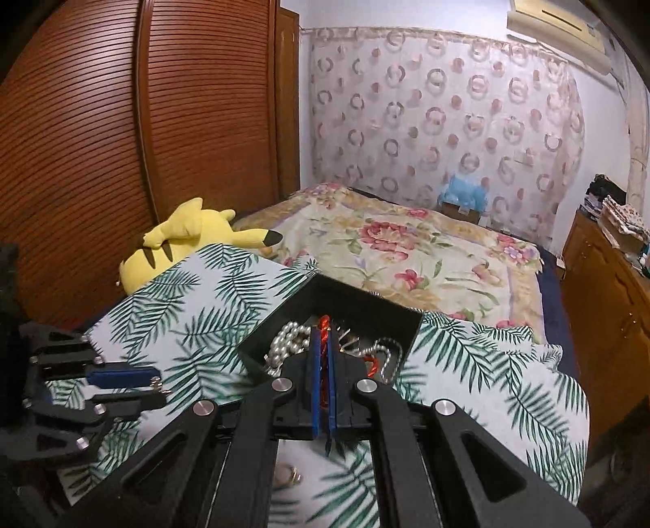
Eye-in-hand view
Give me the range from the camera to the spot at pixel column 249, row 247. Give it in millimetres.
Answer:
about 780 mm
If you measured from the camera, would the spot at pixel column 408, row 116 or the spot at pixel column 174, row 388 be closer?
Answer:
the spot at pixel column 174, row 388
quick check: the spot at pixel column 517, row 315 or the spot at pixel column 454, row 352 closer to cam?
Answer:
the spot at pixel column 454, row 352
